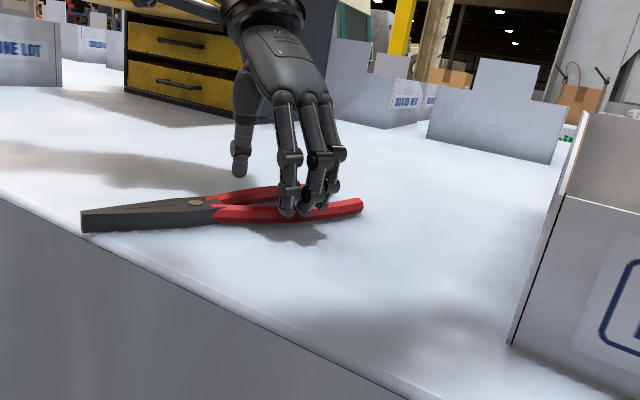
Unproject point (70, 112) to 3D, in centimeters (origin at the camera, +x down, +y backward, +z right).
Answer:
(-12.3, -57.9, -35.0)

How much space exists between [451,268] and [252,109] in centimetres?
18.4

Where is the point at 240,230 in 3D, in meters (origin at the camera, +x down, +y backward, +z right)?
(0.021, -0.289, -0.056)

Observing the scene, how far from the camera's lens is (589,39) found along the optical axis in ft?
13.788

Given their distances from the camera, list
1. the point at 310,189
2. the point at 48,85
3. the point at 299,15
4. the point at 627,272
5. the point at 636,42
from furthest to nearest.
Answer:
the point at 636,42 > the point at 48,85 > the point at 299,15 > the point at 310,189 > the point at 627,272

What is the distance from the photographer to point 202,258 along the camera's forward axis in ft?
0.796

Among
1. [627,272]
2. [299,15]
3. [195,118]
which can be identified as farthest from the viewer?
[195,118]

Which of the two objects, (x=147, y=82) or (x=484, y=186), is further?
(x=147, y=82)

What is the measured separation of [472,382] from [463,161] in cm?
57.4

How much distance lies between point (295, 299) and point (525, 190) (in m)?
0.456

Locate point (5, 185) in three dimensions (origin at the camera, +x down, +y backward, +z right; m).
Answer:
(-0.011, -0.299, -0.228)

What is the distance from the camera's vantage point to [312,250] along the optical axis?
276mm

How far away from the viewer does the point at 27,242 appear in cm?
27.7

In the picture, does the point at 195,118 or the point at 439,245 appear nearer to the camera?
the point at 439,245

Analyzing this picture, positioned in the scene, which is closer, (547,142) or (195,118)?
(195,118)

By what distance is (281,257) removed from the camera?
0.260 meters

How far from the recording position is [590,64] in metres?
4.241

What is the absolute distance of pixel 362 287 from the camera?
240 mm

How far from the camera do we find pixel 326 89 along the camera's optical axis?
0.956 feet

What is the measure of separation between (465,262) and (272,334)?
0.166 meters

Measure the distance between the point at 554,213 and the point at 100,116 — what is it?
590 mm

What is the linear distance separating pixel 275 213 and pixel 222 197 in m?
0.043

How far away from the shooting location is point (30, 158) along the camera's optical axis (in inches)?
14.36
